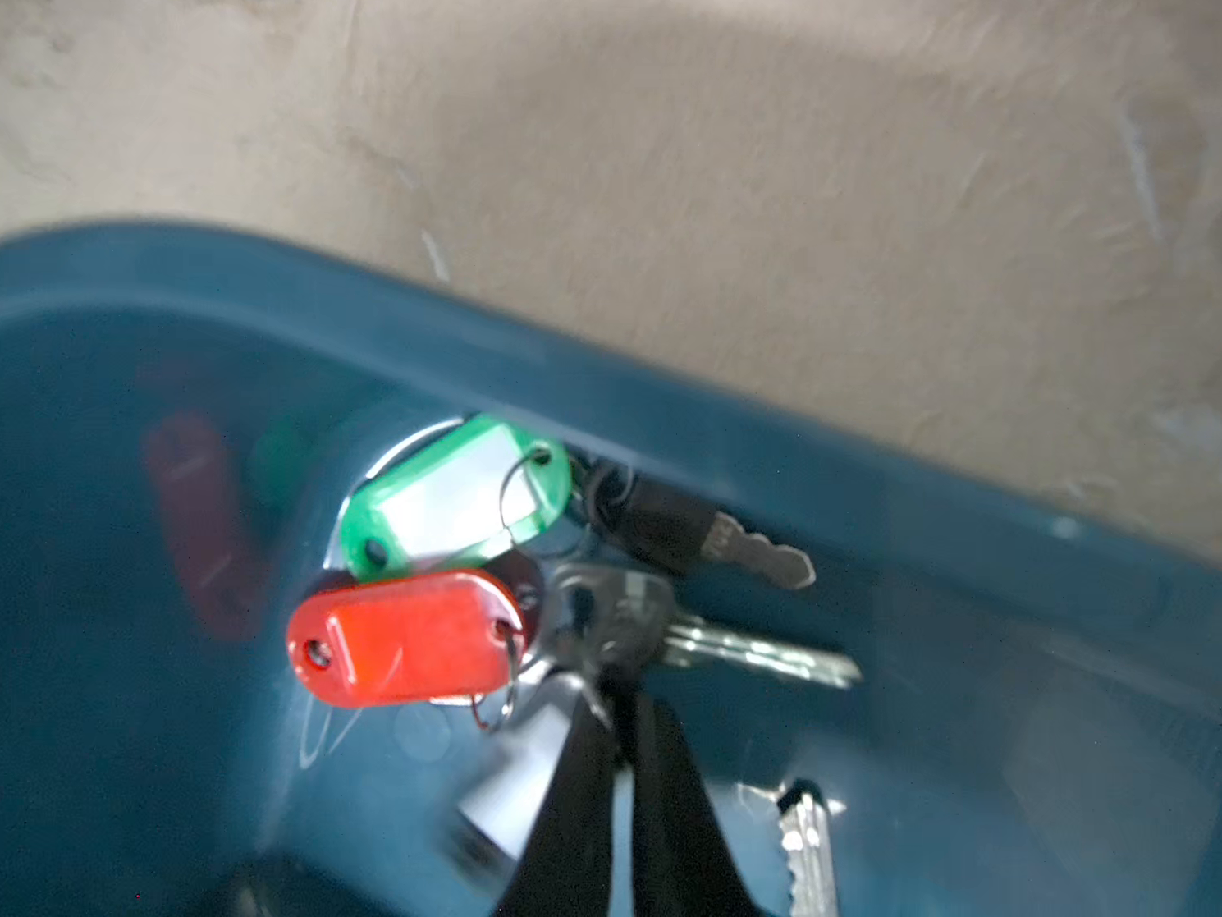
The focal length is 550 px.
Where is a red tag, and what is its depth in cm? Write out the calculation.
Location: (407, 639)
Opposite edges: (398, 579), (417, 702)
Size in the image = sqrt((417 - 398)**2 + (702 - 579)**2) = 124 px
True size ~ 2.2 cm
Depth = focal length * true size / size in the image = 550 * 2.2 / 124 = 9.8 cm
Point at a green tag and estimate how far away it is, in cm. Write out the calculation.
Location: (457, 492)
Opposite edges: (423, 446), (482, 565)
Size in the image = sqrt((482 - 423)**2 + (565 - 446)**2) = 133 px
True size ~ 2.3 cm
Depth = focal length * true size / size in the image = 550 * 2.3 / 133 = 9.5 cm
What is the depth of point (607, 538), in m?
0.099
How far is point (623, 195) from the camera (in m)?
0.097
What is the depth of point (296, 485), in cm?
9.9
